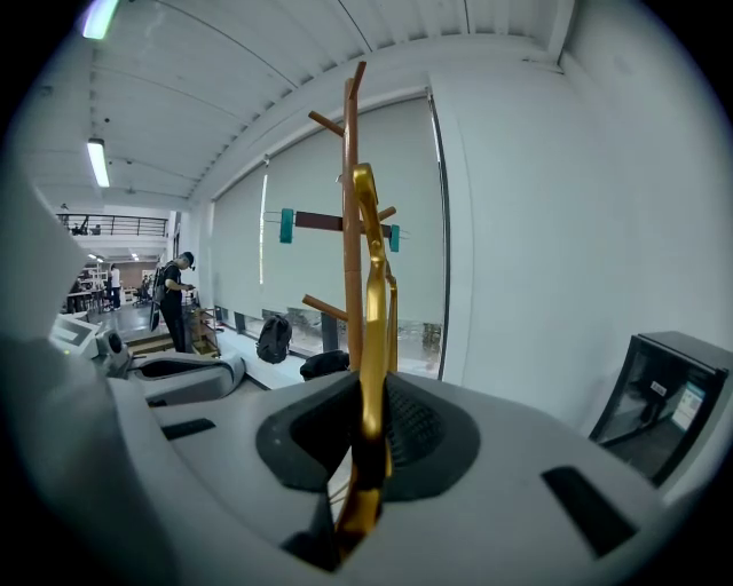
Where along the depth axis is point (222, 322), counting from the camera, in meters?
2.51
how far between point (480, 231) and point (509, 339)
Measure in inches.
20
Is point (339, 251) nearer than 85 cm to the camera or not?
no
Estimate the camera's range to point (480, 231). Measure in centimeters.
68
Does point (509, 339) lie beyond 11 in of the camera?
yes
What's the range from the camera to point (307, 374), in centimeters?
101
